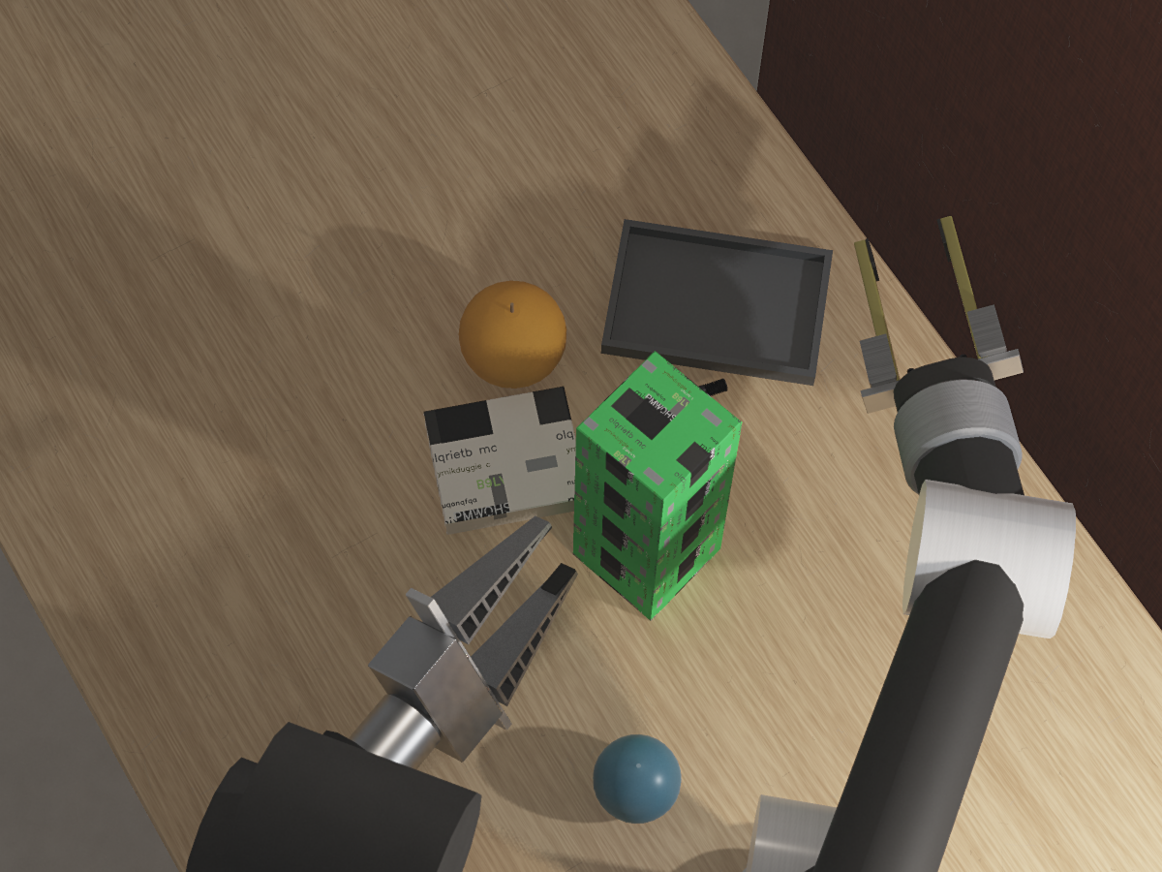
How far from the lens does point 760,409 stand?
1707 millimetres

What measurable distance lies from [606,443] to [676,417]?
4.6cm

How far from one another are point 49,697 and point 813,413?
1154 mm

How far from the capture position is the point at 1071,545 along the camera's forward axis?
1.446 m

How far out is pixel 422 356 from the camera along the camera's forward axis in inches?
67.74

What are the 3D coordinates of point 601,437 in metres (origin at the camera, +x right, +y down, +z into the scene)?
(0.013, 0.001, 1.471)

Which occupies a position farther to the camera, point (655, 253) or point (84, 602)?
point (655, 253)

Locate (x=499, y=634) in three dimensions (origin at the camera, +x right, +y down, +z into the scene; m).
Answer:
(-0.051, 0.124, 1.528)

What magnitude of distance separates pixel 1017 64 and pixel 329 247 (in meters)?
0.725

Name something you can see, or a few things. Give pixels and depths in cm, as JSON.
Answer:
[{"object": "ball", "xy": [636, 779], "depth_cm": 153.6}, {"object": "tray", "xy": [718, 301], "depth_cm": 173.8}]

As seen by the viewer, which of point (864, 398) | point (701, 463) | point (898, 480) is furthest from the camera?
point (898, 480)

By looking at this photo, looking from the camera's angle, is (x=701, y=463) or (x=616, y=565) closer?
(x=701, y=463)

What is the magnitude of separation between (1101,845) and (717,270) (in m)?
0.482

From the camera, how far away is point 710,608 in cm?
164.4

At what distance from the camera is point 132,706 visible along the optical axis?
63.37 inches

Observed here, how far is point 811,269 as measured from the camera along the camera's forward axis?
68.91 inches

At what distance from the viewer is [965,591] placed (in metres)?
1.430

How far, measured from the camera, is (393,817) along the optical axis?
1.149m
